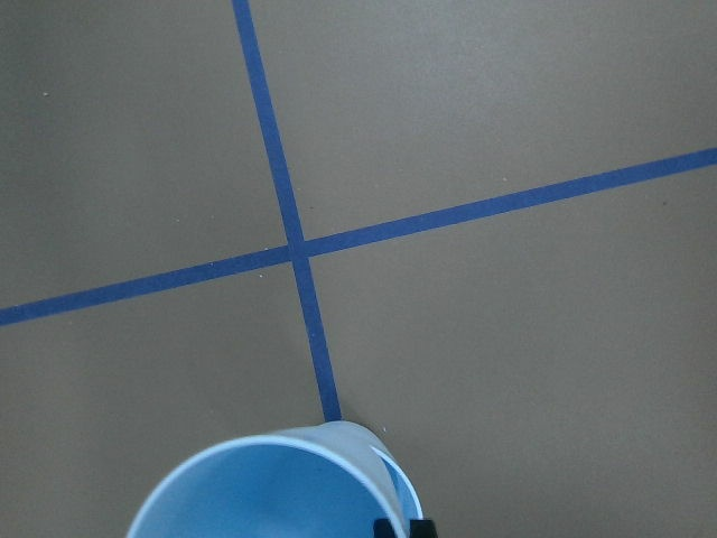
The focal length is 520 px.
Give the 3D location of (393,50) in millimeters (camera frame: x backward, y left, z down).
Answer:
(-317, -22, -133)

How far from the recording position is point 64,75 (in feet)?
1.048

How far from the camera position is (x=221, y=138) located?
31.4 cm

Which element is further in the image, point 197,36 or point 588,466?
point 197,36

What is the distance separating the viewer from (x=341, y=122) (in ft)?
1.030

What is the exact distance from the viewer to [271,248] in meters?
0.308

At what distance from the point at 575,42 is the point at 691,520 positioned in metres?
0.288

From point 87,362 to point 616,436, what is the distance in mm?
310

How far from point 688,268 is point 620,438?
0.107 metres

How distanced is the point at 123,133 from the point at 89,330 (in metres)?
0.120

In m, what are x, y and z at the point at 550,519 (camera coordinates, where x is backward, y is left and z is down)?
(-0.291, -0.108, 0.143)

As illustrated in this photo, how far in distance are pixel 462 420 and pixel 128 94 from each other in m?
0.281

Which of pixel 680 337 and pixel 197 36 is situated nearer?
pixel 680 337

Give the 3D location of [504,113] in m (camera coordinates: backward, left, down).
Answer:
(-0.312, -0.088, -0.093)

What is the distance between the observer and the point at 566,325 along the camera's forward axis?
0.988 ft

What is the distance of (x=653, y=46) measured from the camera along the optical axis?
0.315 meters

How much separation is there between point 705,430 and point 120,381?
339 mm

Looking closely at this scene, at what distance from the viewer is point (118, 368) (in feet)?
0.995

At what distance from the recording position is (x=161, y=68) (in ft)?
1.046

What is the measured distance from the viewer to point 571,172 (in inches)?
12.16
